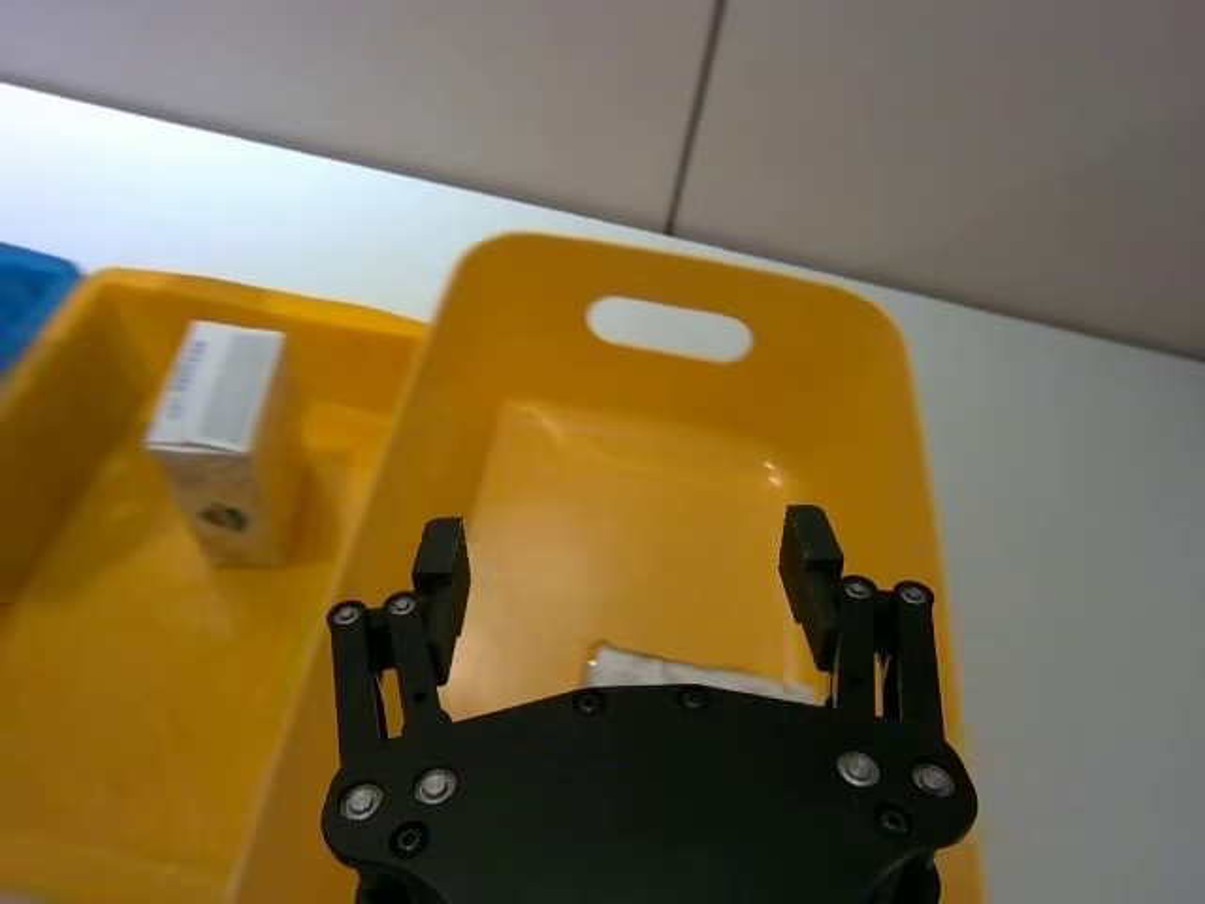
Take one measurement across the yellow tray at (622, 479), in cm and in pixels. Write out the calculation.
Real size ≈ 20.6 cm
Opposite edges: (383, 470), (929, 499)
Size in the image = √((929 - 383)² + (499 - 470)²) = 547 px
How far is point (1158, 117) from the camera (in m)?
0.40
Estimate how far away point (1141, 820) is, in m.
0.35
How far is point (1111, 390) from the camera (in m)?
0.51
